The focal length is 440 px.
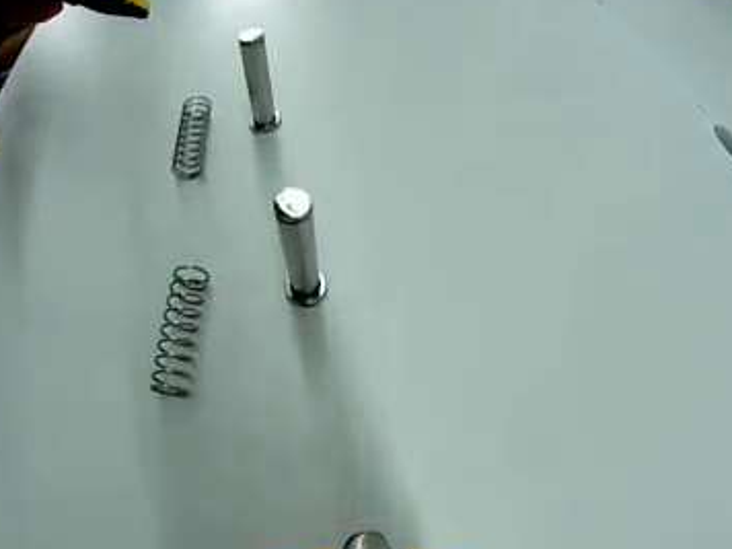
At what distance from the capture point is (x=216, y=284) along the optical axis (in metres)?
0.175

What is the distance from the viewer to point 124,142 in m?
0.215

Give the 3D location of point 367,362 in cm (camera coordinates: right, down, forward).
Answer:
(0.0, 3.3, 16.2)

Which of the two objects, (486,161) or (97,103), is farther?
(97,103)

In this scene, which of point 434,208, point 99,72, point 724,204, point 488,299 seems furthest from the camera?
point 99,72

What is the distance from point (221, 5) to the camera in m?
0.292

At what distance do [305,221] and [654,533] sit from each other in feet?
0.615

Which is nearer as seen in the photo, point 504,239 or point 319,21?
point 504,239

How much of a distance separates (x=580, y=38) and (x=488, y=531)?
0.371m

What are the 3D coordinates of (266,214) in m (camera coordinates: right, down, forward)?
(-0.045, -0.028, 0.192)

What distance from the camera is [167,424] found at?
147 millimetres

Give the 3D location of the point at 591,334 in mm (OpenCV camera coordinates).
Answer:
(100, 23, 173)

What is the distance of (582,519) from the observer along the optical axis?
13.5 centimetres

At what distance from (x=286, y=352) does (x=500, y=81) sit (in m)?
0.213

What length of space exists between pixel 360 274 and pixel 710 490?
0.197 meters

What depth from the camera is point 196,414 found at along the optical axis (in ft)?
0.490

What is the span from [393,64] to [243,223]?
0.471 ft

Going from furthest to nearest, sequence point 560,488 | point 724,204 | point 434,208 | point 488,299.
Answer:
1. point 724,204
2. point 434,208
3. point 488,299
4. point 560,488

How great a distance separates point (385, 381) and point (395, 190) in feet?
0.297

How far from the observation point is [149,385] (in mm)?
153

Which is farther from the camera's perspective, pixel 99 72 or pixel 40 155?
pixel 99 72

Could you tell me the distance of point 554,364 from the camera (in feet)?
0.542

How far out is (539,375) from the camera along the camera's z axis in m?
0.163
